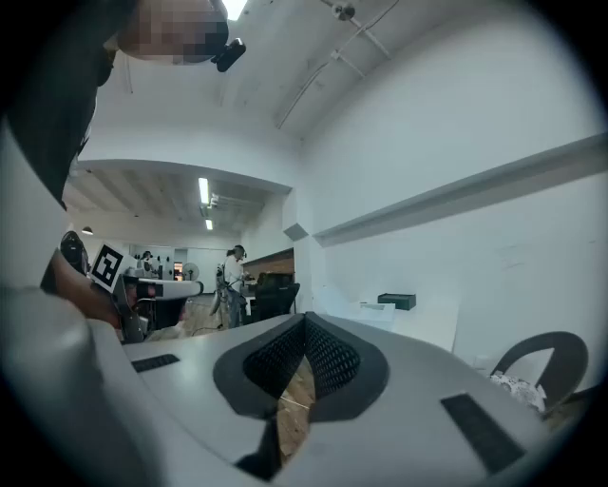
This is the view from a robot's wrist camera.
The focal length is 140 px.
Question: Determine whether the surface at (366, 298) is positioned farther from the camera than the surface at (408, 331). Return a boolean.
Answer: true

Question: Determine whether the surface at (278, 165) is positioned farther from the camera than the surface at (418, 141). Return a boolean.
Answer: true

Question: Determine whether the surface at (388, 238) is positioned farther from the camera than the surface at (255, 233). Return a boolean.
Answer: false

